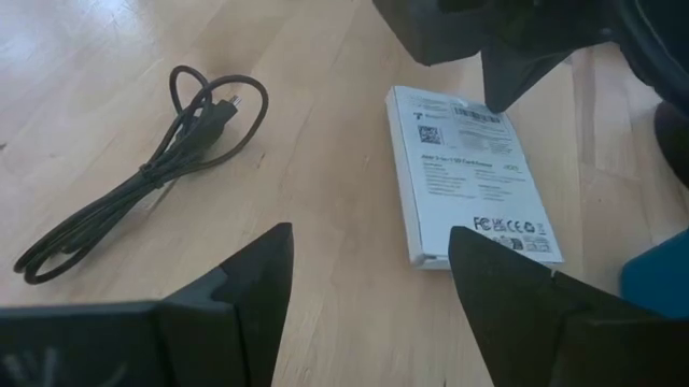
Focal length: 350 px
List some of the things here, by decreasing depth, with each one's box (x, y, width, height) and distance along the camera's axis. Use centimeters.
1. white box: [386, 86, 177, 184]; 20.7 cm
2. blue plastic object: [620, 230, 69, 88]; 18.0 cm
3. black coiled cable: [14, 66, 255, 218]; 17.9 cm

